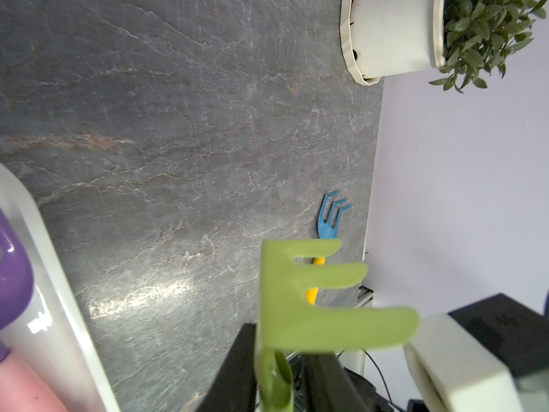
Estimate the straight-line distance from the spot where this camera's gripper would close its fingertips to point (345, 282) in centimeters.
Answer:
3.4

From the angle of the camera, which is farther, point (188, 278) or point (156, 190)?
point (188, 278)

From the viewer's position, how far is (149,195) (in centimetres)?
21.1

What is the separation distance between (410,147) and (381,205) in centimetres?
14.4

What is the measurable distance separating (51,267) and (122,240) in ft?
0.260

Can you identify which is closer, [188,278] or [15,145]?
[15,145]

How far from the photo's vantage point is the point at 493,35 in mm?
293

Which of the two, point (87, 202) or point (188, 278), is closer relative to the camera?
point (87, 202)

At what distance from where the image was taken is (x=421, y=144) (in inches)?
20.46

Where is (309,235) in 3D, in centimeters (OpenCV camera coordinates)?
(6.0, 4.6, 39.6)

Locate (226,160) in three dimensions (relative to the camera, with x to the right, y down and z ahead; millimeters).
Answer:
(-54, -48, 262)

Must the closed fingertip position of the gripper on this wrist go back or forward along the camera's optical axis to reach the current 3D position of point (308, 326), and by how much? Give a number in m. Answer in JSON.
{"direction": "back", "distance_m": 0.027}

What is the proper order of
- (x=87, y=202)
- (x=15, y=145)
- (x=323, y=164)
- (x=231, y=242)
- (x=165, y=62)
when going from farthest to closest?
(x=323, y=164) → (x=231, y=242) → (x=165, y=62) → (x=87, y=202) → (x=15, y=145)

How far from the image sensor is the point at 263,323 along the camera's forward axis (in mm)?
71

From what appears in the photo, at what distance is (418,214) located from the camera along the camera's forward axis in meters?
0.545

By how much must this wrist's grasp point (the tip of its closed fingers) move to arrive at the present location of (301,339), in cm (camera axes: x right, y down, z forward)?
(0.7, -1.4, -3.0)

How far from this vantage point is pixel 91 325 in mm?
194

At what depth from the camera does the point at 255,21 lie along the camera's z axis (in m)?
0.264

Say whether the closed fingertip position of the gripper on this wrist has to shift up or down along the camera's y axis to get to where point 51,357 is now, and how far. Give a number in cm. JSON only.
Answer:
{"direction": "down", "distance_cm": 5.5}

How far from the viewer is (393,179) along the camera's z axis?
565 millimetres

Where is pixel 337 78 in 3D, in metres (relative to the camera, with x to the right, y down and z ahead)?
(0.107, -0.205, 0.392)

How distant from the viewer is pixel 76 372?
0.188 m

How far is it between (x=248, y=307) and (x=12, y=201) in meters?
0.261

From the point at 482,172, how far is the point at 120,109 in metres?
0.611

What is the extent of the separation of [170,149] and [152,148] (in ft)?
0.052

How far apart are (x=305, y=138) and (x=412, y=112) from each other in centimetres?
33.2

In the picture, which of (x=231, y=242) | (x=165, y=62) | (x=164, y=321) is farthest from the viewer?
(x=231, y=242)
